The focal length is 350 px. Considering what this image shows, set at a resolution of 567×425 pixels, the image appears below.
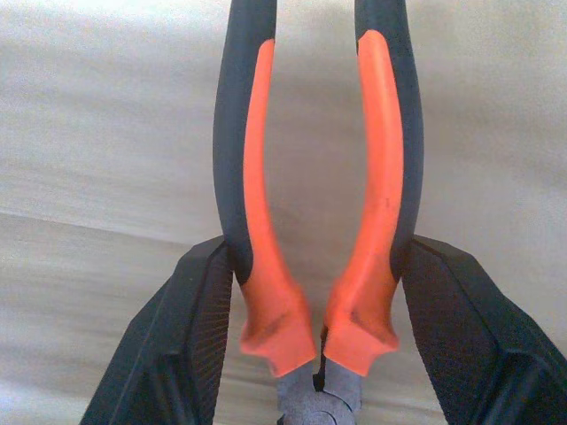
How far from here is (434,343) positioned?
0.250 feet

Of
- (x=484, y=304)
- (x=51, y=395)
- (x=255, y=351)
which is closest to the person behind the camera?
(x=484, y=304)

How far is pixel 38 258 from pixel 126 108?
0.202 feet

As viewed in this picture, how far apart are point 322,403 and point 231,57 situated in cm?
9.1

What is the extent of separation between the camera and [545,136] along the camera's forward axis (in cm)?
12.7

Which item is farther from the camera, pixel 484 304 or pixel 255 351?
pixel 255 351

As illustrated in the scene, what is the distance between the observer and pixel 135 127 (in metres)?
0.125

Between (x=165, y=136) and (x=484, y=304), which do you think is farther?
(x=165, y=136)

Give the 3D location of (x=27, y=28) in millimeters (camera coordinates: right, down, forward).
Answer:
(-93, -67, 128)

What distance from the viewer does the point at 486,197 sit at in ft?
0.401

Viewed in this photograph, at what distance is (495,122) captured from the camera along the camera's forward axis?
0.415 feet

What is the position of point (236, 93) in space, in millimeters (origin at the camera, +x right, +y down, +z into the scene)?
(-9, -26, 78)

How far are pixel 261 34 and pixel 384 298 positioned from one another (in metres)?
0.068

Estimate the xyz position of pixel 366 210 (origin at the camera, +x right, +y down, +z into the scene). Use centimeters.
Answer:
(2.1, 0.0, 8.5)

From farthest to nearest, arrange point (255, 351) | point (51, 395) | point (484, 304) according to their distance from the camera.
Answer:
point (51, 395), point (255, 351), point (484, 304)

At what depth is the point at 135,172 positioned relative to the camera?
124 millimetres

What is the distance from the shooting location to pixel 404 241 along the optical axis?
0.084 m

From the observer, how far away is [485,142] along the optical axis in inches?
4.93

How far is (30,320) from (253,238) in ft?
0.309

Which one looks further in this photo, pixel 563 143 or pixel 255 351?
pixel 563 143

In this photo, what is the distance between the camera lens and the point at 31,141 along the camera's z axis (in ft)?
0.411

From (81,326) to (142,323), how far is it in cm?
7.1

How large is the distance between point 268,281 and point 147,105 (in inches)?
3.26
